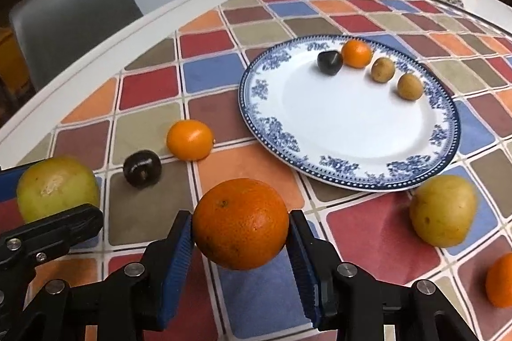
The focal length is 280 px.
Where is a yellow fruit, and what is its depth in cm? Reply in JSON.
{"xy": [443, 207], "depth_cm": 12.8}
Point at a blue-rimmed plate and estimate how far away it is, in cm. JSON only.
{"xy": [343, 129], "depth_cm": 22.3}
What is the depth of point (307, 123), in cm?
23.0
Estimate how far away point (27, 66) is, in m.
0.57
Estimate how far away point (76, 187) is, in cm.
11.8
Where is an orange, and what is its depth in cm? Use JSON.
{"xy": [239, 223], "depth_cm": 9.5}
